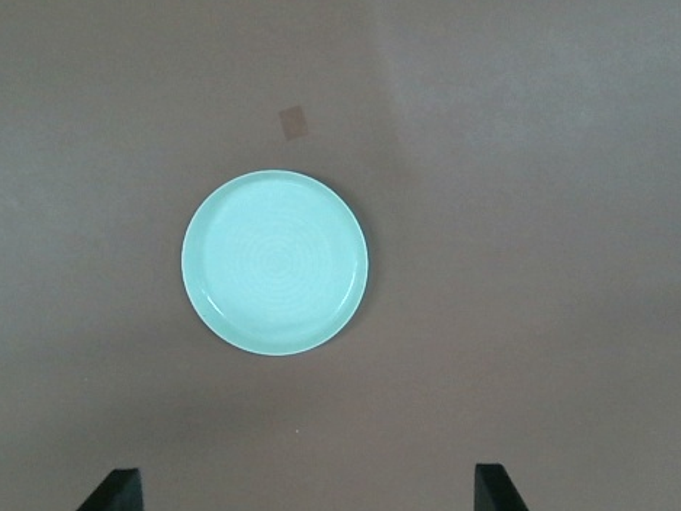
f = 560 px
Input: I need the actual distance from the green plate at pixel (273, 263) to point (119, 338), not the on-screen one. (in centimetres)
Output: 18.1
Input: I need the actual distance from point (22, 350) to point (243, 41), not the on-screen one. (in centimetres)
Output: 39.2
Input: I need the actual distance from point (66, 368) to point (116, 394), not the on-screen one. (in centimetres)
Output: 6.0
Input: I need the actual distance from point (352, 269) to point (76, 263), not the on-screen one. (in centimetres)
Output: 28.3
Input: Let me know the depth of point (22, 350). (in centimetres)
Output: 58.8
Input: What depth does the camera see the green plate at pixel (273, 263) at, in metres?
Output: 0.573
